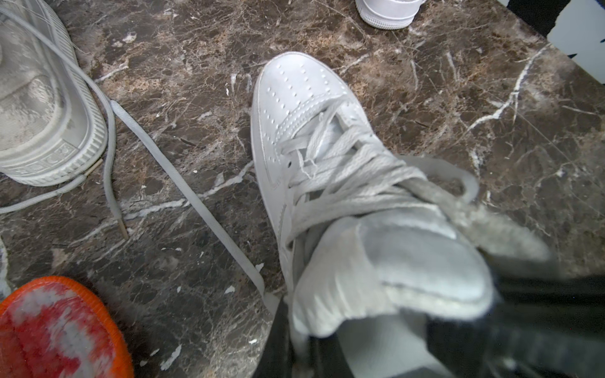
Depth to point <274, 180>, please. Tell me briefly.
The estimated depth of point <274, 180> from the camera is 0.139 meters.
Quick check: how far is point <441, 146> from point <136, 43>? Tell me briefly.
The estimated distance from point <136, 43> to point <441, 146> is 0.355 meters.
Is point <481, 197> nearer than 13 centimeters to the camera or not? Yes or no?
No.
